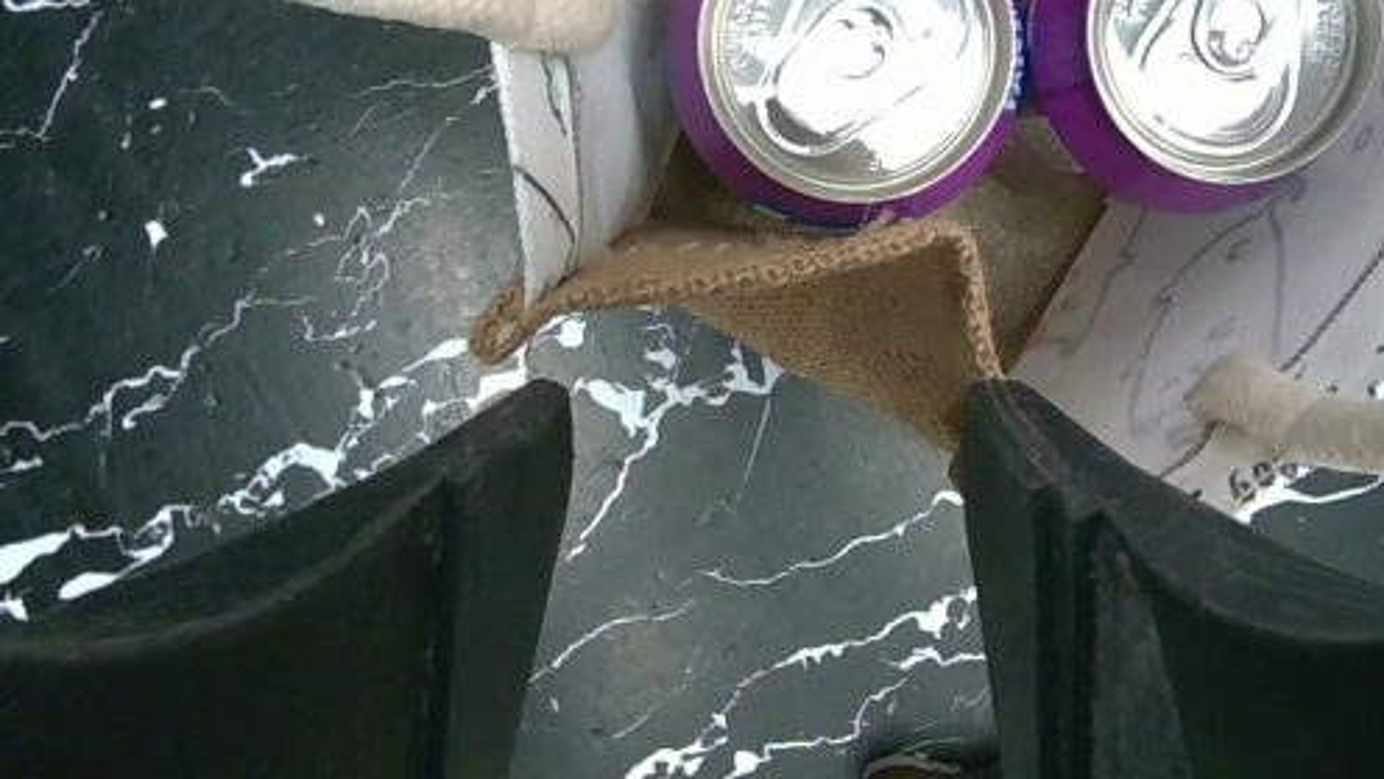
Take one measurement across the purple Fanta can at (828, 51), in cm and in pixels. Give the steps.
Actual size ≈ 5.9 cm
Opposite edges: (673, 51), (1022, 51)
Size in pixels = 1022 - 673 = 349 px
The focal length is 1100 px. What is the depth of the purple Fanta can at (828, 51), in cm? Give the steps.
Depth = focal length × actual size / size in pixels = 1100 × 5.9 / 349 = 18.6 cm
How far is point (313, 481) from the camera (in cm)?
30.1
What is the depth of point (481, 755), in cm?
10.6
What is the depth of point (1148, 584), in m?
0.078
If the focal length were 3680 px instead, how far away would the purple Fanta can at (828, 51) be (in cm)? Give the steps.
Depth = focal length × actual size / size in pixels = 3680 × 5.9 / 349 = 62.2 cm
